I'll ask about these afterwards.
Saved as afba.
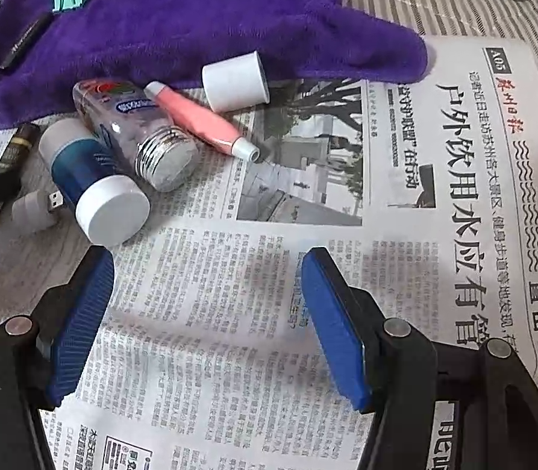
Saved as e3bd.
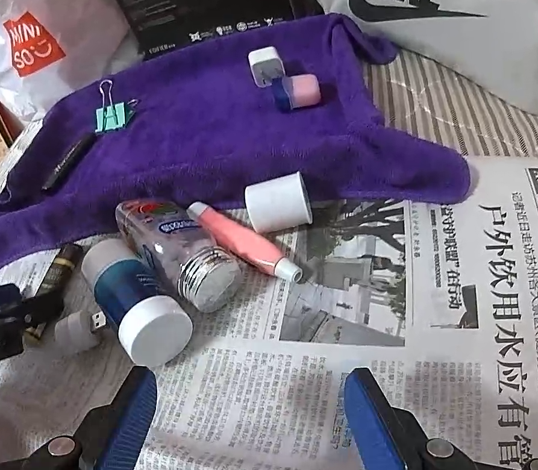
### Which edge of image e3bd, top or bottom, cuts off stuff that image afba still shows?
bottom

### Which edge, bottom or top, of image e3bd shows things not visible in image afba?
top

